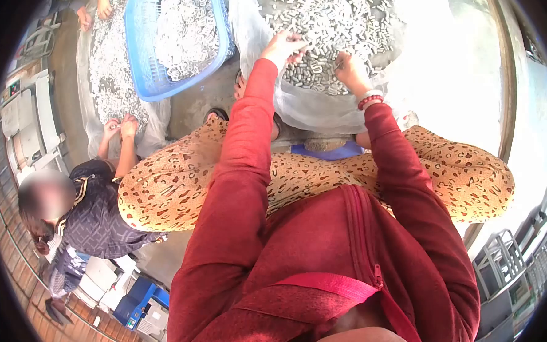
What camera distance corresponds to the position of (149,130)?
0.608 metres

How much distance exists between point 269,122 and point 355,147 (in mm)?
309

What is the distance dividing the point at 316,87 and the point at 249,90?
0.744 ft

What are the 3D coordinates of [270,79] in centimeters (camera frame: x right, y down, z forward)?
(-0.7, -16.6, 31.4)

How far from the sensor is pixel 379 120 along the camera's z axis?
0.293 m

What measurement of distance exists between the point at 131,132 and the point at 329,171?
2.384 ft

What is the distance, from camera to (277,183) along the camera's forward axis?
36.9 centimetres

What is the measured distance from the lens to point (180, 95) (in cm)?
57.7

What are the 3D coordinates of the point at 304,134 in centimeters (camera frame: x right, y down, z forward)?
(9.3, -10.9, 55.4)

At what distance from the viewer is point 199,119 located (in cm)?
61.5

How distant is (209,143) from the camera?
0.365 m

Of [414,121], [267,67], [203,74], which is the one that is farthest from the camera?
[414,121]

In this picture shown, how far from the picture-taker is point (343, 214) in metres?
0.207

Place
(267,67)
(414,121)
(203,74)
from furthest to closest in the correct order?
1. (414,121)
2. (203,74)
3. (267,67)

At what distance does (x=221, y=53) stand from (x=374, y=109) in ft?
1.088

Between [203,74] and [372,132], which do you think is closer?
[372,132]

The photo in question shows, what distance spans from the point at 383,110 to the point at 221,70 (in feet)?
1.511

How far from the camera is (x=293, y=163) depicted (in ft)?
1.364

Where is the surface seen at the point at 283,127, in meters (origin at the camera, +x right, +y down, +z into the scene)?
(0.030, -0.131, 0.560)

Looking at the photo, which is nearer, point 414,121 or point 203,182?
point 203,182

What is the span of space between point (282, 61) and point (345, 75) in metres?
0.137

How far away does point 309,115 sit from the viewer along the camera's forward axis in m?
0.445
